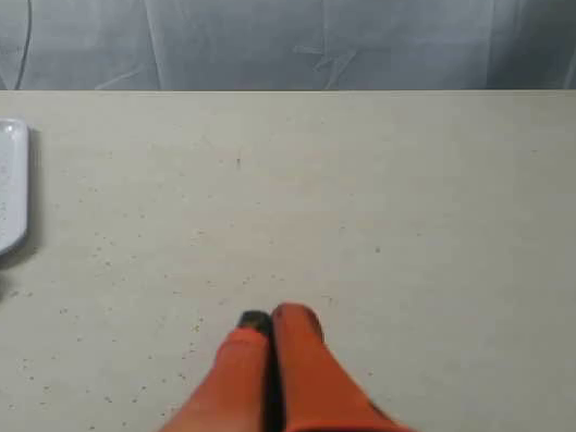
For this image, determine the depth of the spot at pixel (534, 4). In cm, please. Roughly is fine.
I'd say 70 cm.

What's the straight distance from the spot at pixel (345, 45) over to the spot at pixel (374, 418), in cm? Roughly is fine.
Around 73 cm, point to point.

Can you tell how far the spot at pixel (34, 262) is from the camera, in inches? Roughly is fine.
Around 16 in.

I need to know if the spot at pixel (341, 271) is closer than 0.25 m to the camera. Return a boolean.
False

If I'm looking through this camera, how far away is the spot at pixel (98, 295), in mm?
376 mm, roughly.

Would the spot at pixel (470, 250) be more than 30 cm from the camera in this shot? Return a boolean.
True

